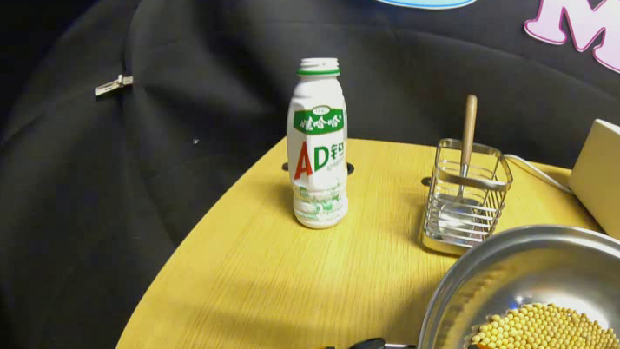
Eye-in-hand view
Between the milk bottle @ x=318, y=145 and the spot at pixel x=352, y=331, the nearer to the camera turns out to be the spot at pixel x=352, y=331.
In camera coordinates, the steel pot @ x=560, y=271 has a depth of 15.8 cm.
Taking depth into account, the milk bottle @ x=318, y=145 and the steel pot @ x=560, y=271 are 25.8 cm apart.
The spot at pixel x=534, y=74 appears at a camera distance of 45.2 cm.
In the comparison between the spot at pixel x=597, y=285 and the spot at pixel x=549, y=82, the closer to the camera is the spot at pixel x=597, y=285.
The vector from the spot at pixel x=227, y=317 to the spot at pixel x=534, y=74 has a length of 73.2 cm.
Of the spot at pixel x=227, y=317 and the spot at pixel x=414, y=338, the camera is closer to the spot at pixel x=414, y=338.
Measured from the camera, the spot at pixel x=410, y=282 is 21.9 cm away.
